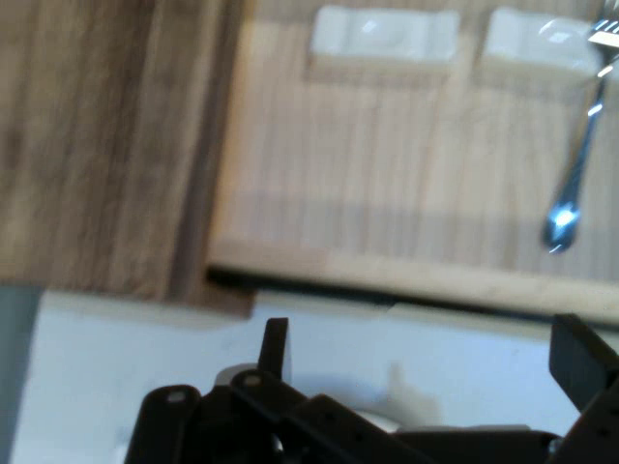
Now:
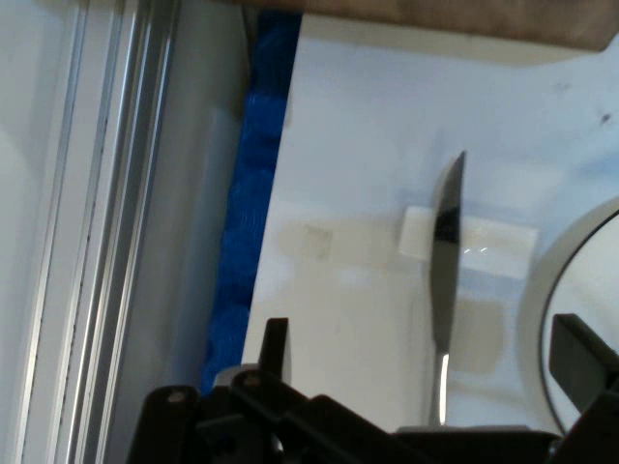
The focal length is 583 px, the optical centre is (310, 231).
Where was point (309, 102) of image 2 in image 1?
[43, 361]
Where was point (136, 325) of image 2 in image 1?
out of view
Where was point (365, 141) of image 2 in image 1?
[87, 392]
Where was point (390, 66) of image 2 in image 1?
[107, 331]
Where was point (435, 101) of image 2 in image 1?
[140, 358]
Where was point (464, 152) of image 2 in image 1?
hidden
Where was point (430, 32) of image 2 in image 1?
[136, 305]
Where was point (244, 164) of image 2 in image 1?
hidden
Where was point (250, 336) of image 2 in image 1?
out of view
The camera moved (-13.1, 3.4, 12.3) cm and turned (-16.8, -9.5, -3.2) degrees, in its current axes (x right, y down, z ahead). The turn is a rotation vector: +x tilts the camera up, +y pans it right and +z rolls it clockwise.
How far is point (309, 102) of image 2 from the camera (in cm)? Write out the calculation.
Same point in image 1: (43, 361)
Lens distortion: small
Corrected for the turn = (43, 361) rotated by (16.8, 9.5, 3.2) degrees = (155, 174)
Disparity in x = 155 − 309 = -154 px
Pixels from centre = 155 − 310 = -155 px
Depth = (focal length × move right − pixels from centre × move ahead) ÷ disparity = (583 × (-13.1) − (-155) × 12.3) ÷ (-154) = (-7637.3 − (-1906.5)) ÷ (-154) = -5730.8 ÷ (-154) = 37.2 cm
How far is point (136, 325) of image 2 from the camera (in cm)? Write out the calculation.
Same point in image 1: out of view, so can't triangulate
Depth ≈ 50.8 cm
